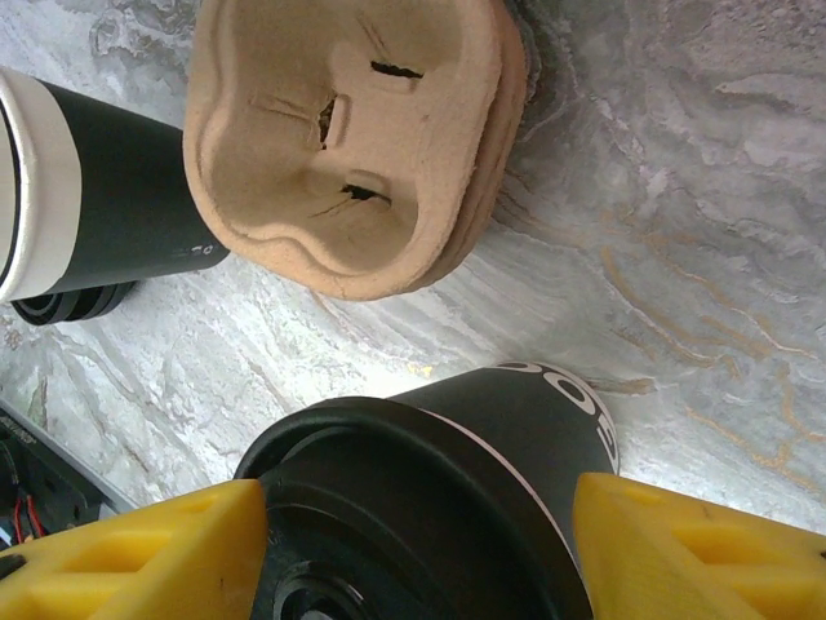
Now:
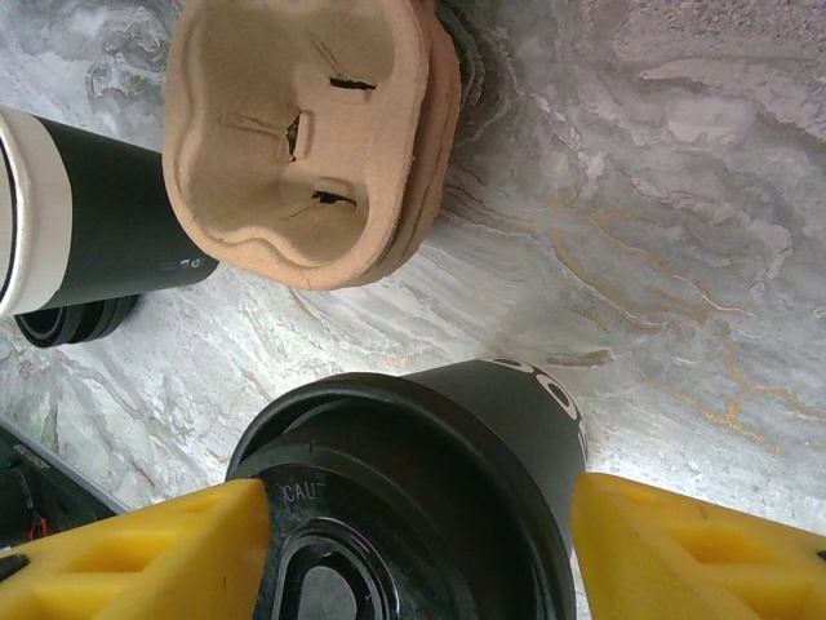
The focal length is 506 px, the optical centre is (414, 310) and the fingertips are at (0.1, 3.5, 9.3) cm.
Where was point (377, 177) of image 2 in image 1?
[431, 184]
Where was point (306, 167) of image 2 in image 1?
[338, 157]
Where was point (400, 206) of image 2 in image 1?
[455, 218]
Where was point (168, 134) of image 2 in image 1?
[191, 113]
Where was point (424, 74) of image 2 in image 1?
[496, 74]
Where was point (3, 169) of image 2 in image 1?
[6, 142]
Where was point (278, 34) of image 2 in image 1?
[320, 8]
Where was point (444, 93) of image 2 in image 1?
[510, 95]
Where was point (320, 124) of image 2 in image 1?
[357, 111]
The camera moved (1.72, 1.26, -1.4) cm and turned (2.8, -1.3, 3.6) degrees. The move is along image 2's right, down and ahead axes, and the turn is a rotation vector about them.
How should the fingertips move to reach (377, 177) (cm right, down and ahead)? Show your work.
Same point in image 1: (431, 184)
Lens distortion: small
Corrected for the turn = (431, 184) rotated by (-2.8, 1.3, -3.6) degrees = (435, 209)
Disparity in x = 435 - 377 = 58 px
Pixels from centre = 435 - 414 = 21 px
Depth = (focal length × move right - pixels from centre × move ahead) / disparity = (506 × 1.72 - 21 × (-1.4)) / 58 = (870.32 - (-29.4)) / 58 = 899.72 / 58 = 15.5 cm
Right of the camera = (x - centre x) × depth / focal length = (377 - 414) × 15.5 / 506 = -1.1 cm
Down from the camera = (y - centre y) × depth / focal length = (177 - 310) × 15.5 / 506 = -4.1 cm
Offset = (right, down, depth) - fingertips = (-1.1, -4.1, 15.5) - (0.1, 3.5, 9.3) = (-1.2, -7.6, 6.2) cm
Between the fingers? no
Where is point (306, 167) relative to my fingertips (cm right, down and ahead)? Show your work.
Same point in image 1: (338, 157)
Lens distortion: small
Corrected for the turn = (338, 157) rotated by (-2.8, 1.3, -3.6) degrees = (342, 189)
Disparity in x = 342 - 306 = 36 px
Pixels from centre = 342 - 414 = -72 px
Depth = (focal length × move right - pixels from centre × move ahead) / disparity = (506 × 1.72 - (-72) × (-1.4)) / 36 = (870.32 - 100.8) / 36 = 769.52 / 36 = 21.4 cm
Right of the camera = (x - centre x) × depth / focal length = (306 - 414) × 21.4 / 506 = -4.6 cm
Down from the camera = (y - centre y) × depth / focal length = (167 - 310) × 21.4 / 506 = -6.0 cm
Offset = (right, down, depth) - fingertips = (-4.6, -6.0, 21.4) - (0.1, 3.5, 9.3) = (-4.7, -9.5, 12.1) cm
Between the fingers? no
